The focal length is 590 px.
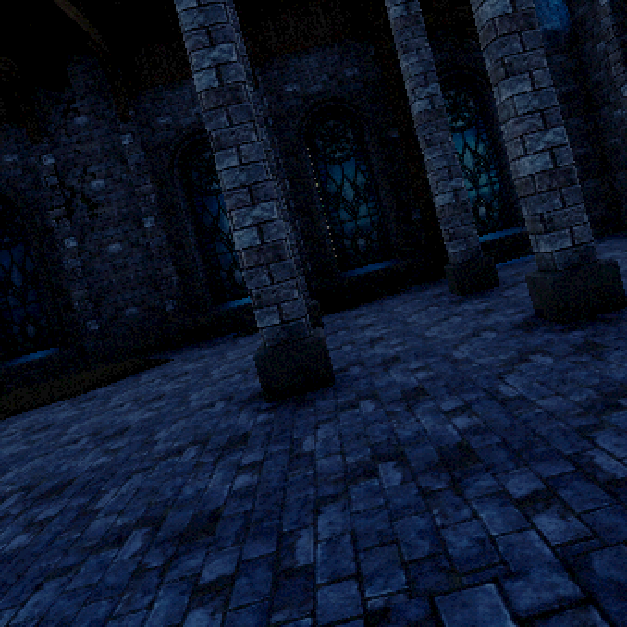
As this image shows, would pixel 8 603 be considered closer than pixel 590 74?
Yes

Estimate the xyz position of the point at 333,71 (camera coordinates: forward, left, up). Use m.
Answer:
(13.13, -0.48, 5.63)

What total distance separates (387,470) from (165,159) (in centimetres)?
1146

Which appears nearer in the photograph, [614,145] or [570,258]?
[570,258]

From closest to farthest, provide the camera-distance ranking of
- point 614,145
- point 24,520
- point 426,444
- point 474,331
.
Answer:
point 426,444
point 24,520
point 474,331
point 614,145

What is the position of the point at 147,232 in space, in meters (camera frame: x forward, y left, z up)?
(13.49, 3.77, 1.93)

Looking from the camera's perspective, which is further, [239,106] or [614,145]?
[614,145]

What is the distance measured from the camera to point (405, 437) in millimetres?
3985

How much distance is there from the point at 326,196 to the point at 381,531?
11.6 meters

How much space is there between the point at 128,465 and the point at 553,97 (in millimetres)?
5306

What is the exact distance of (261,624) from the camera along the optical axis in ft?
7.93

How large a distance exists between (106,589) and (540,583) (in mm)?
2057

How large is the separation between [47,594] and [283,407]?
2.74 m

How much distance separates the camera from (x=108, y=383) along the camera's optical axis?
10.7 metres

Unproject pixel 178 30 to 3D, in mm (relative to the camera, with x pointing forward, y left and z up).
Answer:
(12989, 3057, 6484)

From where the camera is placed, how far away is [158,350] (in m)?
13.8

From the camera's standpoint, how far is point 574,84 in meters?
13.1

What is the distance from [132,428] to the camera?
21.6 ft

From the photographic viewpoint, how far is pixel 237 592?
2689 millimetres

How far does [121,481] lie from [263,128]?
21.8 ft

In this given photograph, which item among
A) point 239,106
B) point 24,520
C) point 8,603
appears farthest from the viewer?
point 239,106

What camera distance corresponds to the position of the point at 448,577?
236 cm

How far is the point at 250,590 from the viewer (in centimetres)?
267
